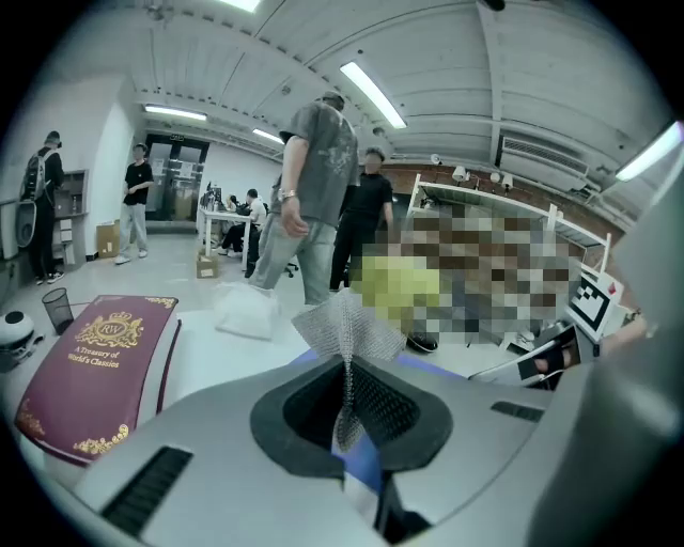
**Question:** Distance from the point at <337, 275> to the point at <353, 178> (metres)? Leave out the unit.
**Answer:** 1.243

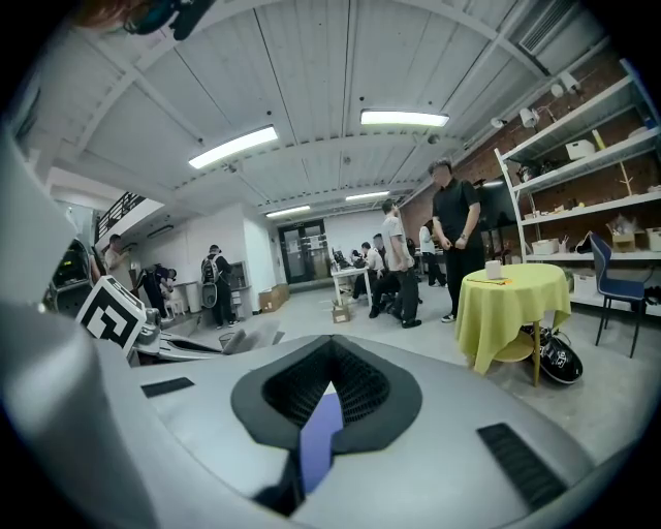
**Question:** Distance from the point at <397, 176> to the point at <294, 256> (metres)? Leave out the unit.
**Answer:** 3.671

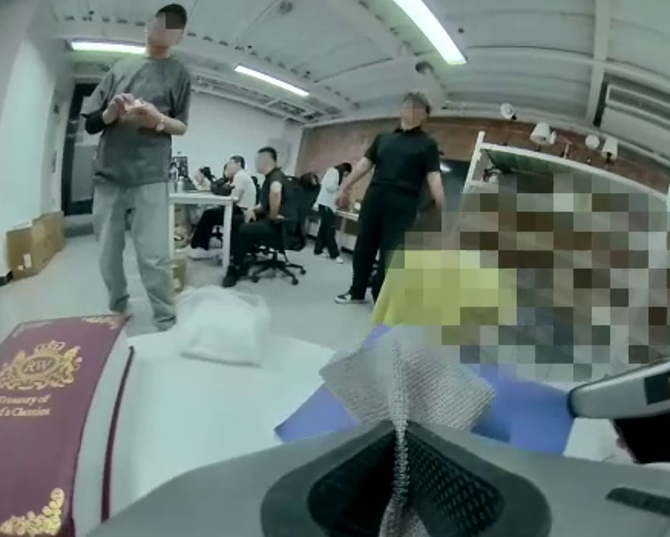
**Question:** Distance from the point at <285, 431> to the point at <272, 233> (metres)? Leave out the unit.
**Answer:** 2.078

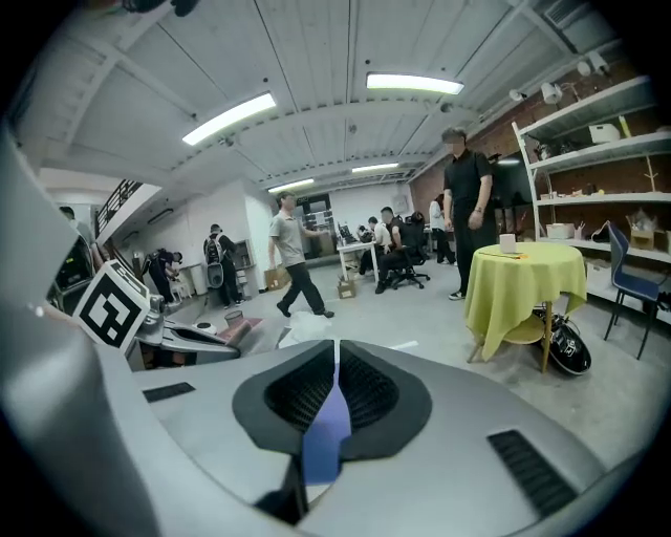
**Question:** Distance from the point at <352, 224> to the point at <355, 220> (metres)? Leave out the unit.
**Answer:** 0.169

